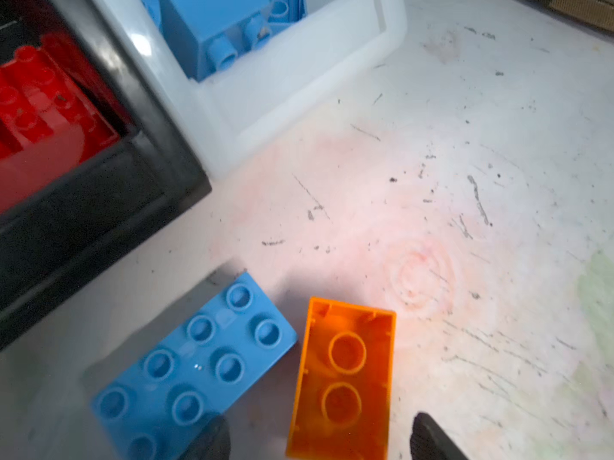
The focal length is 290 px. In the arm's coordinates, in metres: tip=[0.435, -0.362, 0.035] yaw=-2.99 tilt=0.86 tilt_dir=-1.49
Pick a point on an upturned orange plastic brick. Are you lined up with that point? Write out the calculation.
Upturned orange plastic brick: at (344, 380)
Spot straight below the gripper: (320, 418)
Gap right in the picture: about 0.008 m
Gap up in the picture: about 0.011 m
Picture right, in the arm's axes = (cos(yaw), sin(yaw)) = (cos(-2.99), sin(-2.99)) = (-0.989, -0.151)
Picture up, in the arm's axes = (-sin(yaw), cos(yaw)) = (0.151, -0.989)
Move = gap right * picture right + gap up * picture up = 0.008 * (-0.989, -0.151) + 0.011 * (0.151, -0.989) = (-0.006, -0.012) m
Target = tip + move = (0.435, -0.362) + (-0.006, -0.012) = (0.429, -0.374) m
Length of the move = sqrt((-0.006)^2 + (-0.012)^2) = 0.013 m
Lined up (within 0.02 m)? 0.013 < 0.02, so yes
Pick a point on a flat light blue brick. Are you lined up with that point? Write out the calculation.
Flat light blue brick: at (193, 376)
Spot straight below the gripper: (320, 418)
Gap right in the picture: about -0.042 m
Gap up in the picture: about 0.012 m
Picture right, in the arm's axes = (cos(yaw), sin(yaw)) = (cos(-2.99), sin(-2.99)) = (-0.989, -0.151)
Picture up, in the arm's axes = (-sin(yaw), cos(yaw)) = (0.151, -0.989)
Move = gap right * picture right + gap up * picture up = -0.042 * (-0.989, -0.151) + 0.012 * (0.151, -0.989) = (0.043, -0.006) m
Target = tip + move = (0.435, -0.362) + (0.043, -0.006) = (0.478, -0.368) m
Length of the move = sqrt(0.043^2 + (-0.006)^2) = 0.043 m
Lined up (within 0.02 m)? 0.043 >= 0.02, so no
